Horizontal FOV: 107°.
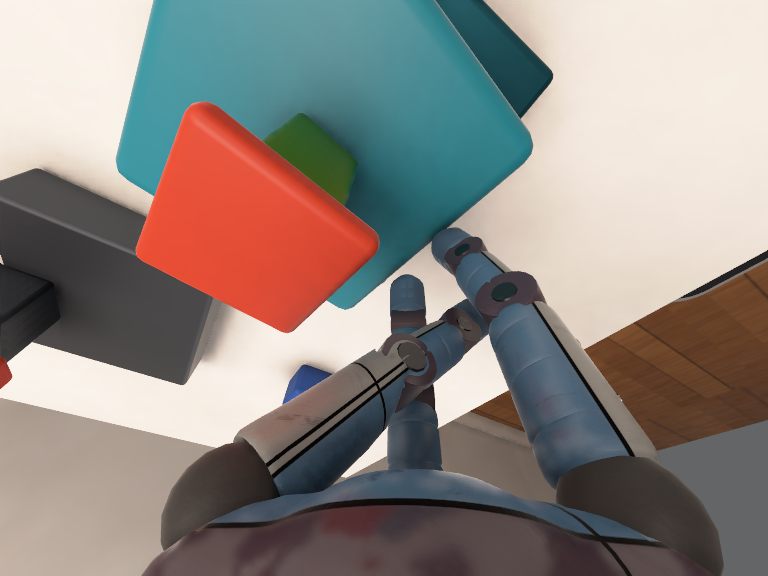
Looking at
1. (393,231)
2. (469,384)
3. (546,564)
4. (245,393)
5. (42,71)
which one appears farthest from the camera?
(245,393)

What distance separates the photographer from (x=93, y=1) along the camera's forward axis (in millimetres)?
145

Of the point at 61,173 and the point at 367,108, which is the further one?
the point at 61,173

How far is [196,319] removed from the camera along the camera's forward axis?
24.2cm

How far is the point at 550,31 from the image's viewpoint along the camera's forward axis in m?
0.15

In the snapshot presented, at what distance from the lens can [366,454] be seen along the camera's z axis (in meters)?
0.54

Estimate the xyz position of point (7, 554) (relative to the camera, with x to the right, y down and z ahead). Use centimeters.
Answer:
(-95.9, 67.9, 72.7)

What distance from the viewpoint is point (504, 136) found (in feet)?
0.35

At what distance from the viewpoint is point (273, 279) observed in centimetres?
7.1

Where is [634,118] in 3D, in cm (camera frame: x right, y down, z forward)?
(14.9, -10.1, 16.9)

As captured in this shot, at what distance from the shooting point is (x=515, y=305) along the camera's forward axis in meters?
0.07

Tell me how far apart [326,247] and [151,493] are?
52.19 inches

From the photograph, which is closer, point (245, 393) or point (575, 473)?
point (575, 473)

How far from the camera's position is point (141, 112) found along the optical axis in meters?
0.11

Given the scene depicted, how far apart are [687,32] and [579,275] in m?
0.16

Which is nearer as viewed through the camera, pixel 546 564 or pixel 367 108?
pixel 546 564

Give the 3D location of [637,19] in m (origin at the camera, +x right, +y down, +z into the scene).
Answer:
(0.126, -0.133, 0.142)

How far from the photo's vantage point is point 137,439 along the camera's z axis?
39.03 inches

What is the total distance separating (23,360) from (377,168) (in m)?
0.55

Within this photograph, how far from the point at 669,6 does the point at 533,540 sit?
9.13 inches

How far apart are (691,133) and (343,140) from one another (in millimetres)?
215

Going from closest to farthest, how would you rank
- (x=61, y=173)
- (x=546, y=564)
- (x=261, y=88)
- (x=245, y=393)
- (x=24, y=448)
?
(x=546, y=564), (x=261, y=88), (x=61, y=173), (x=245, y=393), (x=24, y=448)

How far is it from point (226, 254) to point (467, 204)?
9.8cm
